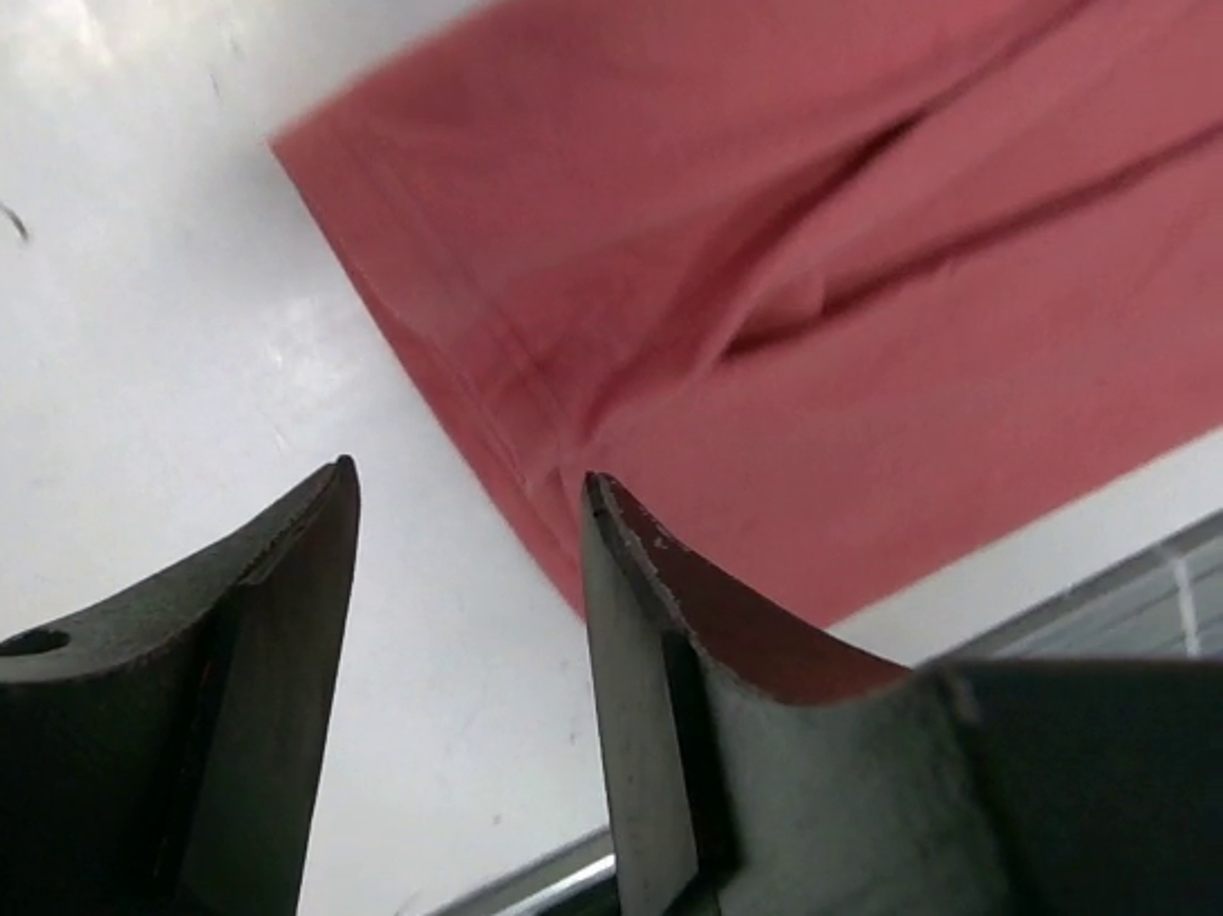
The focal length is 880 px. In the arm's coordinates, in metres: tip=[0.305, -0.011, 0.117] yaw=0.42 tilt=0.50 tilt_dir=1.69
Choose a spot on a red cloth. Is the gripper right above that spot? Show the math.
Red cloth: at (803, 216)
Spot straight below the gripper: (428, 307)
Gap right in the picture ≈ 0.103 m
Gap up in the picture ≈ 0.023 m
Picture right, in the arm's axes = (cos(yaw), sin(yaw)) = (cos(0.42), sin(0.42)) = (0.913, 0.408)
Picture up, in the arm's axes = (-sin(yaw), cos(yaw)) = (-0.408, 0.913)
Move = gap right * picture right + gap up * picture up = 0.103 * (0.913, 0.408) + 0.023 * (-0.408, 0.913) = (0.085, 0.063) m
Goal = tip + move = (0.305, -0.011) + (0.085, 0.063) = (0.390, 0.052) m
Length of the move = sqrt(0.085^2 + 0.063^2) = 0.106 m
Lined up (within 0.02 m)? 0.106 >= 0.02, so no
